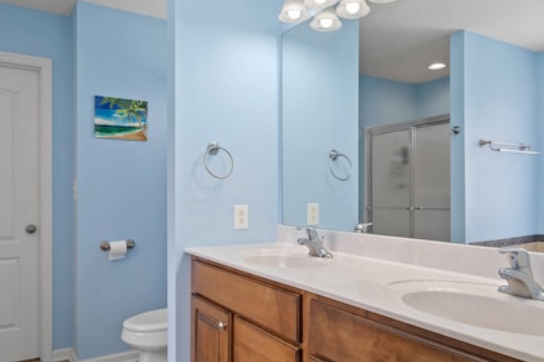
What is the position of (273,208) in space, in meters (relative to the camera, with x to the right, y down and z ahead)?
(0.01, 0.16, 2.29)

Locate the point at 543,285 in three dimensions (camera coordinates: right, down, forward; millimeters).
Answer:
(784, 303, 1190)

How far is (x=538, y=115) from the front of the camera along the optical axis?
4.14 feet

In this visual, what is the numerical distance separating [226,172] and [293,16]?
86cm

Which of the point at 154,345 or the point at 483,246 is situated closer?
the point at 483,246

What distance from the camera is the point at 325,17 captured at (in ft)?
6.86

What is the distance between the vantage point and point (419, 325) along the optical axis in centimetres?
89

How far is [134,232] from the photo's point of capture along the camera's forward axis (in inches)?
113

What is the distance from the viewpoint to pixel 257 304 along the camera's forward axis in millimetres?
1464

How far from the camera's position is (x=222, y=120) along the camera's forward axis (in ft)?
6.99

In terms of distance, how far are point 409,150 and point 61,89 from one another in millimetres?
2452

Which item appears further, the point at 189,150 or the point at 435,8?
the point at 189,150

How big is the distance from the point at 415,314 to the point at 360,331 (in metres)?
0.18

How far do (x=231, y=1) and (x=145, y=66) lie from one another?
106 cm

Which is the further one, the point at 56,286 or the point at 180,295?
the point at 56,286

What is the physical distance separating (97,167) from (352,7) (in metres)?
1.90

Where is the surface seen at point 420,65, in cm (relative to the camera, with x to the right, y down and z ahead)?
(59, -46, 166)

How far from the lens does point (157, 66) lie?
301cm

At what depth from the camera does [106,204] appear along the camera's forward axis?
278 centimetres

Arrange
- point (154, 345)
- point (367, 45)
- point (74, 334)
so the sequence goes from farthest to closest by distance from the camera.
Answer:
point (74, 334)
point (154, 345)
point (367, 45)

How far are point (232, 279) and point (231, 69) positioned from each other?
3.72ft

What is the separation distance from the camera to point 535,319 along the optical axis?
3.39 ft

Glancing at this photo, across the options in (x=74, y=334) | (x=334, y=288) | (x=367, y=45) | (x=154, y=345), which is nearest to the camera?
(x=334, y=288)
